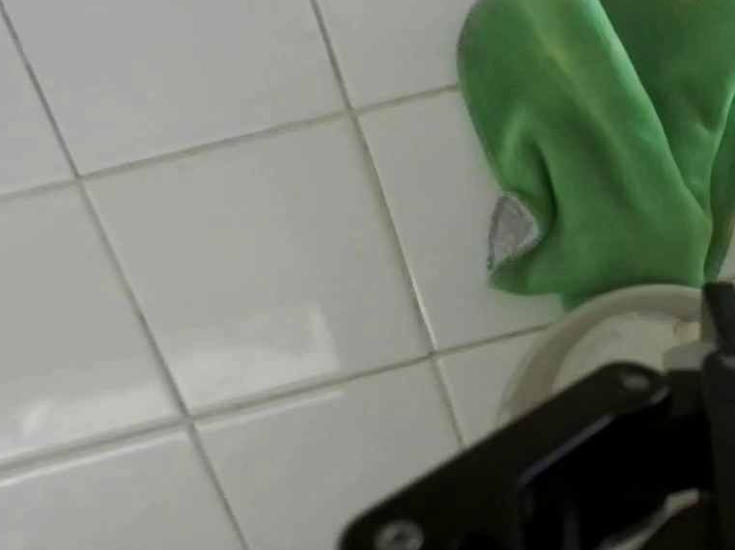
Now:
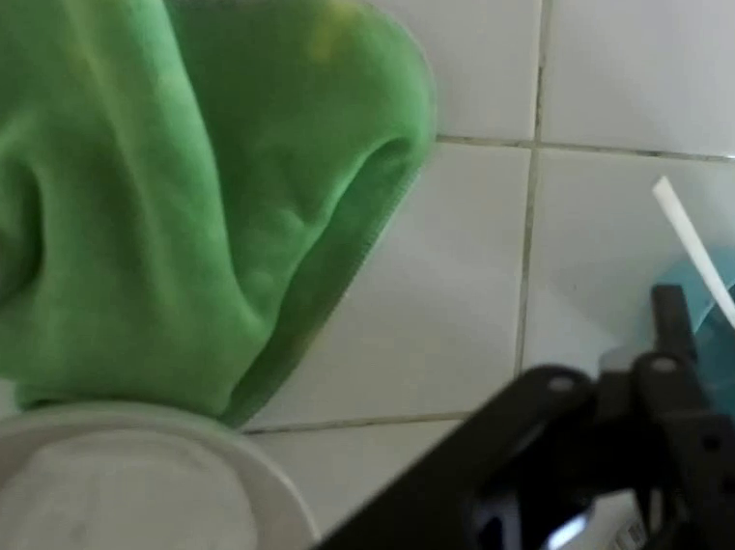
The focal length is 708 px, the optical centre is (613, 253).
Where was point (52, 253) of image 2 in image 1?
[567, 198]
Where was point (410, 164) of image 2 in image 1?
out of view
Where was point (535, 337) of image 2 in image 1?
out of view
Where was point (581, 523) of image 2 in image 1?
moved
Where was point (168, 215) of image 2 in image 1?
[633, 146]
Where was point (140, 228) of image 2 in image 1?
[617, 162]
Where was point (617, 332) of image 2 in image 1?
out of view
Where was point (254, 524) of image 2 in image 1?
hidden
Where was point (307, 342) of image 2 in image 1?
out of view
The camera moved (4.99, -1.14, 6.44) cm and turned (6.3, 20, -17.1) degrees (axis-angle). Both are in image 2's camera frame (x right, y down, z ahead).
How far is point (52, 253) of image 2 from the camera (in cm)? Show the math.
Same point in image 1: (567, 198)
Lens distortion: small
Corrected for the turn = (567, 198) rotated by (-6.3, -20, 17.1) degrees = (315, 223)
Disparity in x = 315 - 52 = 263 px
Pixels from centre = 315 - 613 = -298 px
Depth = (focal length * move right - pixels from centre * move ahead) / disparity = (708 * 4.99 - (-298) * 6.44) / 263 = (3532.92 - (-1919.12)) / 263 = 5452.04 / 263 = 20.7 cm
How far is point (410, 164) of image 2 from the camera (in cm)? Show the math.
Same point in image 1: out of view, so can't triangulate
Estimated depth: about 25.1 cm
